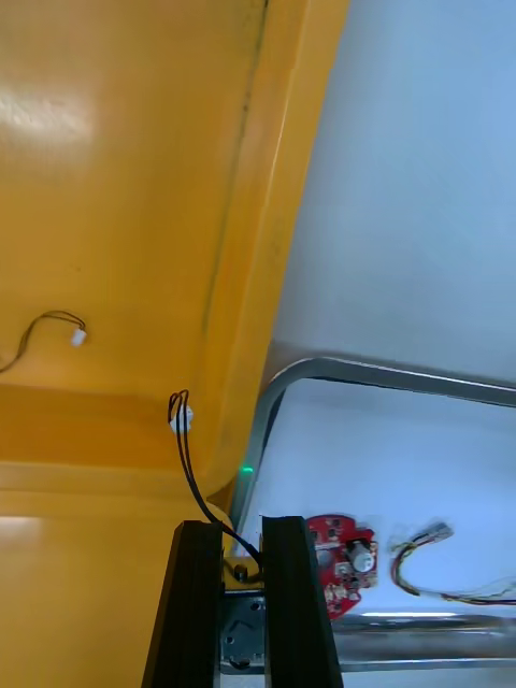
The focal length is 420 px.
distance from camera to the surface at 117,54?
203 millimeters
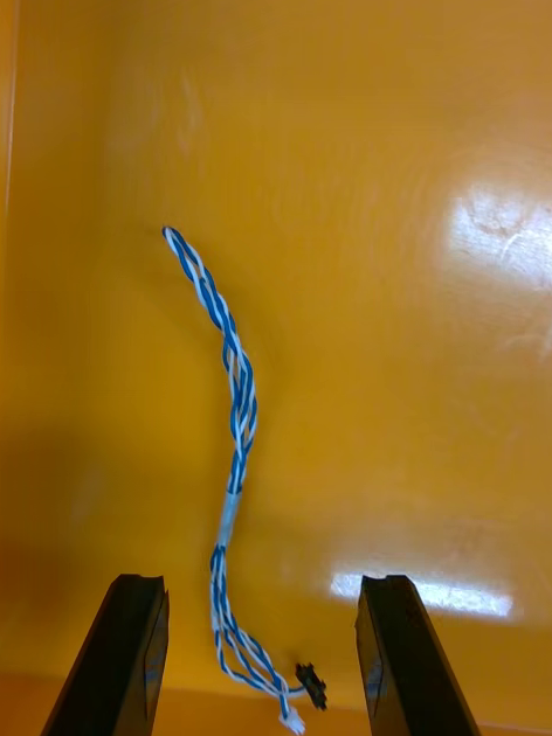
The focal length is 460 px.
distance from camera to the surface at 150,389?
133 millimeters
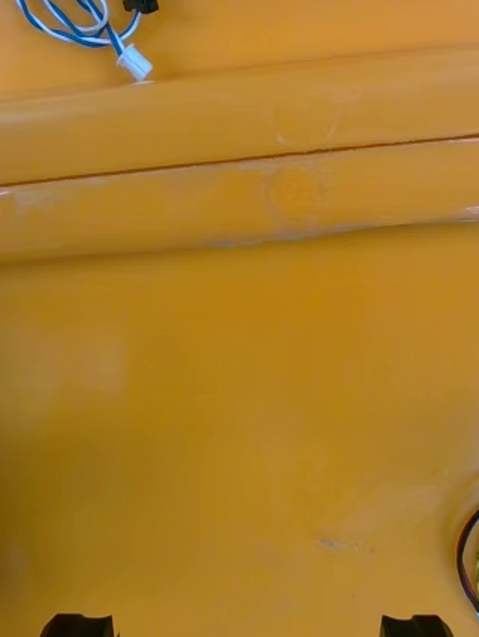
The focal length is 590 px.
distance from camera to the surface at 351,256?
184 millimeters
